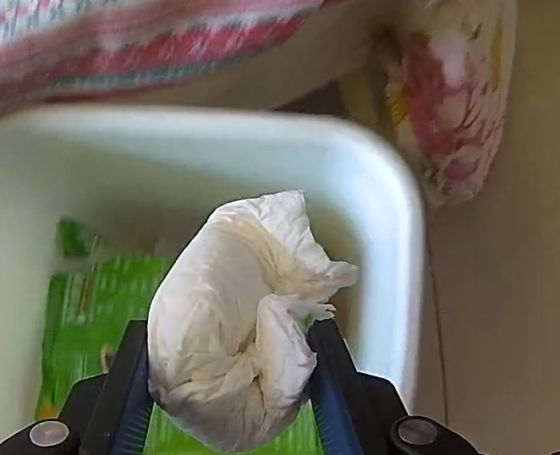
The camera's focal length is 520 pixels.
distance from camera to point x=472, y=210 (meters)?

About 0.473 m.

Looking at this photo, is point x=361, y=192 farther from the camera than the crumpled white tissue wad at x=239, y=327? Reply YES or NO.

YES

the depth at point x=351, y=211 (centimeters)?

Its depth is about 27.1 cm.

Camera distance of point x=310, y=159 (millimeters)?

239 mm, roughly.

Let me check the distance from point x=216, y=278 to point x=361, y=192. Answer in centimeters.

Close to 13.7 cm.

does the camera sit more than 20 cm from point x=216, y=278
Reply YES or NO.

NO

